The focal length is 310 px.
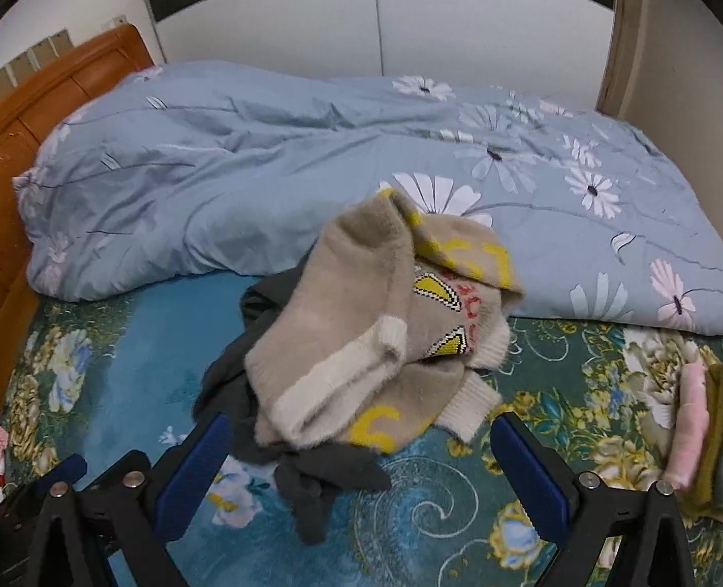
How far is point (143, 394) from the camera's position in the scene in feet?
1.307

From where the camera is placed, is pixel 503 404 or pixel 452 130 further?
pixel 452 130

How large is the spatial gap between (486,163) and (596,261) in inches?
11.05

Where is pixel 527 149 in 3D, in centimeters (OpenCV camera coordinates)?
(37.4, -33.5, 58.6)

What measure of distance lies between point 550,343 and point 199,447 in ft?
1.469

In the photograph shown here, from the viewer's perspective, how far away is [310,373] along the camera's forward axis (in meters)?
0.282

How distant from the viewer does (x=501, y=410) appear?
0.346 meters

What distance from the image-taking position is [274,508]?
0.301 metres

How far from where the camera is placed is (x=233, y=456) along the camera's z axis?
13.25 inches

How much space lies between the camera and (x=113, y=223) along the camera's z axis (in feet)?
1.686

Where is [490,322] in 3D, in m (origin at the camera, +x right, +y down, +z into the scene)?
(0.156, 0.033, 0.354)

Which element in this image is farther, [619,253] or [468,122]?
[468,122]

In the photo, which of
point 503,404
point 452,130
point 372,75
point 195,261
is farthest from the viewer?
point 372,75

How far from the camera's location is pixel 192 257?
48.8 centimetres

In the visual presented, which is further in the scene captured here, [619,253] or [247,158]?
[247,158]

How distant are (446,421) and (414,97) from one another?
2.906 feet

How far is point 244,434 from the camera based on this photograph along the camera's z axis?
0.329m

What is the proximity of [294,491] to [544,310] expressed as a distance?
402 millimetres

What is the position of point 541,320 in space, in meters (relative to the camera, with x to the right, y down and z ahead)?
(0.269, 0.036, 0.411)

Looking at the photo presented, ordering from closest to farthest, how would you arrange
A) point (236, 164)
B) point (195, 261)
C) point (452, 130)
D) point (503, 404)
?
point (503, 404) < point (195, 261) < point (236, 164) < point (452, 130)

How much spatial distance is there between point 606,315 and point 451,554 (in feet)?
1.312

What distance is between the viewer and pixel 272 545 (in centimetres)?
27.3

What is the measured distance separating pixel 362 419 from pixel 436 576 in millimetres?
215
